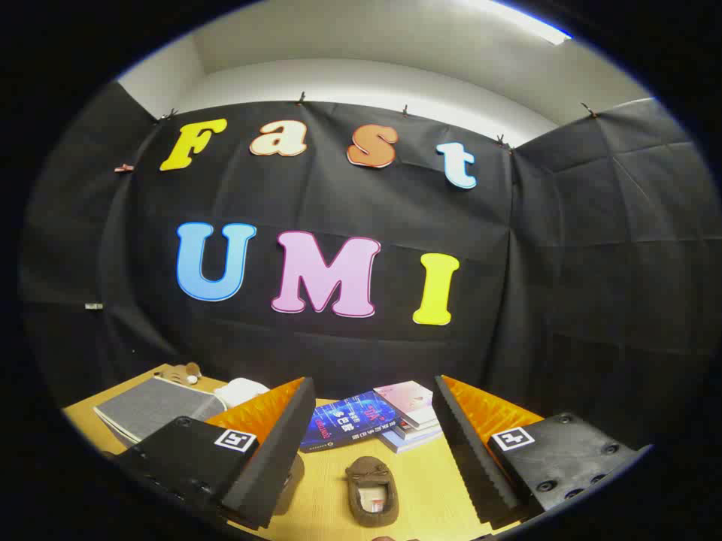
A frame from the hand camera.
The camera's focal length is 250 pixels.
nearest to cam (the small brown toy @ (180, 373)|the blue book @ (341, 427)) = The blue book
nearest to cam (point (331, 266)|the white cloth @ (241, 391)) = The white cloth @ (241, 391)
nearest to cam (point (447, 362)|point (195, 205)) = Point (195, 205)
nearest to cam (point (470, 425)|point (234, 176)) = Point (470, 425)
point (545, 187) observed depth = 82 cm
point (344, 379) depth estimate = 84 cm
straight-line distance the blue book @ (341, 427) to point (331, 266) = 59 cm
